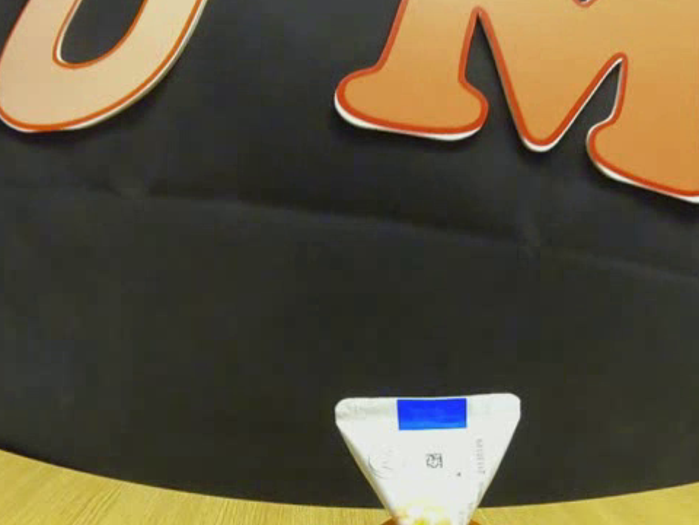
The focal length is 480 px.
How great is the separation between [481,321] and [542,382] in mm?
101

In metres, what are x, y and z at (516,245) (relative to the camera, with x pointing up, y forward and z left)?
(0.019, 0.397, -0.148)

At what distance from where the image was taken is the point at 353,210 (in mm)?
395

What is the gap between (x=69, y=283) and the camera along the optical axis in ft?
1.331

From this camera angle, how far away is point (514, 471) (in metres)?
0.430

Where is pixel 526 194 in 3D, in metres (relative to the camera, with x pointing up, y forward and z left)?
(0.072, 0.391, -0.155)

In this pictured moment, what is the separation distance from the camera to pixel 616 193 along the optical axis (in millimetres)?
388

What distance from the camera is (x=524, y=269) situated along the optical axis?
40.0 centimetres

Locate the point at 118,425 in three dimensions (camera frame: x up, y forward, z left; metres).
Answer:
(-0.182, 0.425, 0.252)

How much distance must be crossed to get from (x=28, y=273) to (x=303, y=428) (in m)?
0.341

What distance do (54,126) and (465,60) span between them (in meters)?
0.399

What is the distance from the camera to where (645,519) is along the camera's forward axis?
384 millimetres

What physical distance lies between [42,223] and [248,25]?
0.943ft

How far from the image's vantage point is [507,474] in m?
0.430

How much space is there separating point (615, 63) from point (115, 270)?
20.59 inches

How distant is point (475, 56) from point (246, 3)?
21.9 cm

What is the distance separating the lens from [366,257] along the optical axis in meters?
0.400

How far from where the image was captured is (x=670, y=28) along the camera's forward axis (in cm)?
35.3
